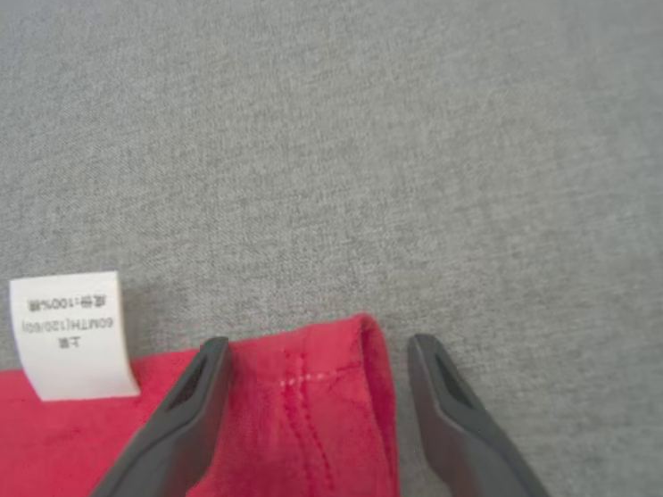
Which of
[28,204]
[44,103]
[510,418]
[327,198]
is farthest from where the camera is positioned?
[44,103]

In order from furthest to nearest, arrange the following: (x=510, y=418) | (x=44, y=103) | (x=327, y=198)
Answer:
(x=44, y=103), (x=327, y=198), (x=510, y=418)

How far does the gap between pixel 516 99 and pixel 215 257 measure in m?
0.08

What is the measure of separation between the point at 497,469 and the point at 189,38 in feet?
0.51

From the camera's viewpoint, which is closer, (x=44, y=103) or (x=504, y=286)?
(x=504, y=286)

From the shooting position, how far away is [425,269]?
0.326 ft

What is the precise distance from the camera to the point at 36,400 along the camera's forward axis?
0.11 m

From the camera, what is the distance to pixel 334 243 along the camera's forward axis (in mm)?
107

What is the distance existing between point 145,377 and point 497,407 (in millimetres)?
81

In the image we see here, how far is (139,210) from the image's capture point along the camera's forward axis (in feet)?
0.42

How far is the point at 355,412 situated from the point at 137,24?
15.8 cm

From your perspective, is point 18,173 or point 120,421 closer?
point 120,421

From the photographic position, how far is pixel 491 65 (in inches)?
4.60

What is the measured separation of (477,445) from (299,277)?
55mm

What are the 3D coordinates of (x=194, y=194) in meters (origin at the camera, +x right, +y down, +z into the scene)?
(-0.038, -0.015, 0.124)

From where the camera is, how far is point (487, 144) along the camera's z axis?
0.11m

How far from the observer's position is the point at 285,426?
0.299 ft

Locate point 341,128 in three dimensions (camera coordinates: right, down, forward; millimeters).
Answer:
(2, -31, 120)

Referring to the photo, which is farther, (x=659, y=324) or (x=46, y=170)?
(x=46, y=170)

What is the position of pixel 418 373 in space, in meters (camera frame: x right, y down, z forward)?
(0.018, 0.025, 0.087)

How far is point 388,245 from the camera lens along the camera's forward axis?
104mm

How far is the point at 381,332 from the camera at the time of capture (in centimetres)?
9.5
